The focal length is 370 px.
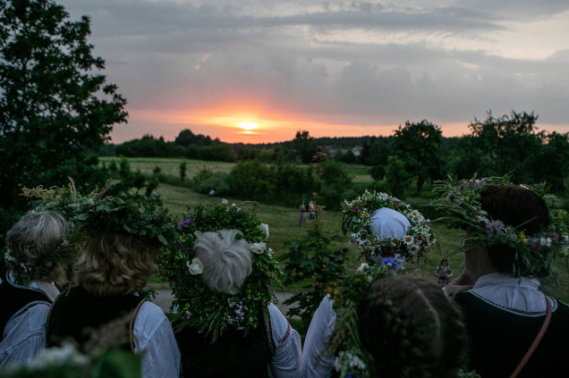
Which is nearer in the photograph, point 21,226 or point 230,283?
point 230,283

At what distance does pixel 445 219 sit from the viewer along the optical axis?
2.63 meters

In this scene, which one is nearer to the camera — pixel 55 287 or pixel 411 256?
pixel 55 287

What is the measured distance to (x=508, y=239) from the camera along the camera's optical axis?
2.19 m

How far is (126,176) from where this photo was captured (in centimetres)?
937

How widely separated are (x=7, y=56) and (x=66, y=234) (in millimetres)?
5934

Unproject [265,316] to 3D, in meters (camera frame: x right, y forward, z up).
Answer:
(-0.13, 2.51, -0.88)

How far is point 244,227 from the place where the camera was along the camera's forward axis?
2761 mm

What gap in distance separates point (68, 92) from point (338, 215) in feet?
57.2

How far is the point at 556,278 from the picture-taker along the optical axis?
7.59 ft

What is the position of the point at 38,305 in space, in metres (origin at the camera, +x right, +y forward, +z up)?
(-1.72, 2.62, -0.81)

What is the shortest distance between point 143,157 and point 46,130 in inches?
2539

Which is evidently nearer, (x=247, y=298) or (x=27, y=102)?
(x=247, y=298)

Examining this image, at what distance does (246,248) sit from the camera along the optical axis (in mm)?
2544

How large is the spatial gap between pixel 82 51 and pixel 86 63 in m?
0.26

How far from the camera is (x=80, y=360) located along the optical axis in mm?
580

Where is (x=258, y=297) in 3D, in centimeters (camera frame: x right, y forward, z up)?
(-18, 248, -73)

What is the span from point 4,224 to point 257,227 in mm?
5422

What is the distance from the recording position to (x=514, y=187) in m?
2.41

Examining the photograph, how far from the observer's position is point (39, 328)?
2530mm

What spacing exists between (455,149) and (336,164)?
1233cm

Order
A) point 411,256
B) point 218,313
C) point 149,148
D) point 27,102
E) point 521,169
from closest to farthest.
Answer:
point 218,313
point 411,256
point 27,102
point 521,169
point 149,148

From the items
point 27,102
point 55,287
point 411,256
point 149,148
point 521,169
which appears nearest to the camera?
point 55,287
